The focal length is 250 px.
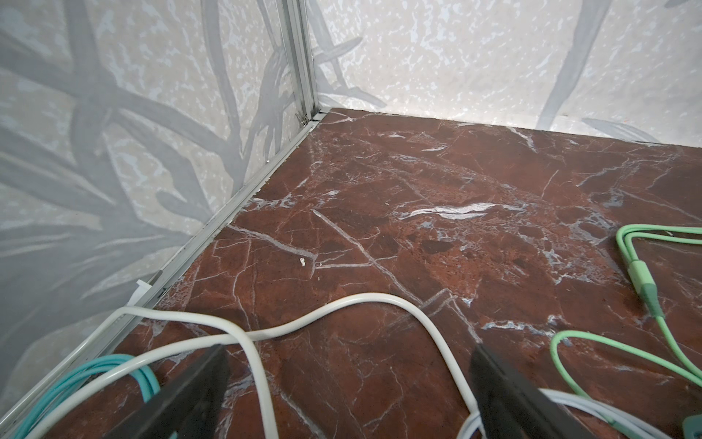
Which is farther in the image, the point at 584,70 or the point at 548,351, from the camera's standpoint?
the point at 584,70

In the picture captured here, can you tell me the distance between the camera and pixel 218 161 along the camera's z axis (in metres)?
0.335

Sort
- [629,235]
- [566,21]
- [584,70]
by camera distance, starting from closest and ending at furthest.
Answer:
[629,235] → [566,21] → [584,70]

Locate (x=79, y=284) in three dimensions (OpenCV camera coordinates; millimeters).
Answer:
(-244, 56, 222)

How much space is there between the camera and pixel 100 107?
0.213 m

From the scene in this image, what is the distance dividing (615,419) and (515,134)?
0.305 m

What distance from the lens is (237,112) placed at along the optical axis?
0.348 meters

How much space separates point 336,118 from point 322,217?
212 mm

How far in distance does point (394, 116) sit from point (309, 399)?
370 millimetres

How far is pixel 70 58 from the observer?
191 mm

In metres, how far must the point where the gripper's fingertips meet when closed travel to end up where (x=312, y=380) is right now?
0.085

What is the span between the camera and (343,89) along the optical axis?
44.9 centimetres

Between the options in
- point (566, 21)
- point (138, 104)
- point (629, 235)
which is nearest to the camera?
point (629, 235)

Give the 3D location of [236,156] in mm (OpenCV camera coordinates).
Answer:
(-166, -85, 360)

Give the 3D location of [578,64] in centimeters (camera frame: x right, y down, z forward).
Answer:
(29.7, -18.6, 31.7)

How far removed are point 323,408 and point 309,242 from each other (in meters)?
0.125

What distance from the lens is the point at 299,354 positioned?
0.561 feet

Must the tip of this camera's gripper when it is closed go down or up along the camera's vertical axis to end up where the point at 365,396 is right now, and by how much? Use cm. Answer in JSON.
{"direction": "down", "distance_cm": 5.2}

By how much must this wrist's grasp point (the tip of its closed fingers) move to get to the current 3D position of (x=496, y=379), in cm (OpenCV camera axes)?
(4.7, -0.4, -1.7)

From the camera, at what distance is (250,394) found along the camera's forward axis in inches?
6.19

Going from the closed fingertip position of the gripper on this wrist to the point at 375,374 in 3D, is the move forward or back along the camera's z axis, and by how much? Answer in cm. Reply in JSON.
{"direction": "forward", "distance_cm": 6.6}

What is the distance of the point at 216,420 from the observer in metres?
0.087

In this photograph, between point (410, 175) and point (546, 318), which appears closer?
point (546, 318)

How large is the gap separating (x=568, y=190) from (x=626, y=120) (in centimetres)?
18.7

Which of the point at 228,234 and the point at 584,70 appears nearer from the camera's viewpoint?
the point at 228,234

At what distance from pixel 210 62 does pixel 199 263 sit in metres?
0.226

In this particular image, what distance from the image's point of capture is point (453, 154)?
12.55 inches
